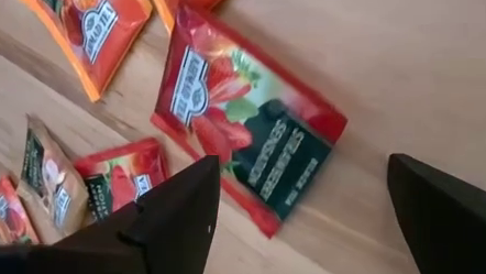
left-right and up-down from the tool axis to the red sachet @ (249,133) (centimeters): left 2 and up 0
